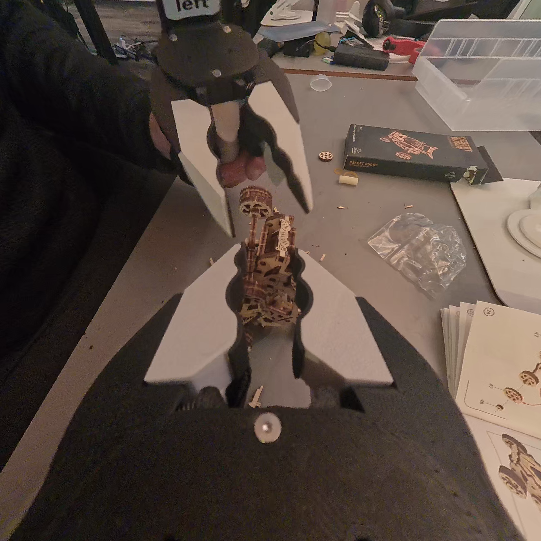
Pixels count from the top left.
(1) Compute the depth of the lacy laser-cut wooden model at (270, 281) in camera coordinates. No need to be exact.
Solution: Depth: 5 in.
(2) Compute the depth of the dark cardboard box at (410, 155) in camera coordinates. No need to be exact.
Solution: Depth: 13 in.
(3) Compute the depth of point (209, 355) in camera coordinates. No need to be exact.
Solution: Depth: 3 in.
(4) Compute the depth of point (488, 0) in camera coordinates. No need to be exact.
Solution: Depth: 38 in.
(5) Compute the depth of point (64, 260) in camera coordinates. No need to be exact.
Solution: Depth: 9 in.
(6) Compute the depth of point (202, 188) in camera coordinates. No need to be exact.
Solution: Depth: 6 in.
(7) Tell me: point (180, 196) or point (135, 148), which is nearer the camera?
Solution: It's point (135, 148).
(8) Quick check: how far is the lacy laser-cut wooden model at (270, 281) from the dark cardboard box at (410, 155)? No need to be exact.
Solution: I get 12 in.
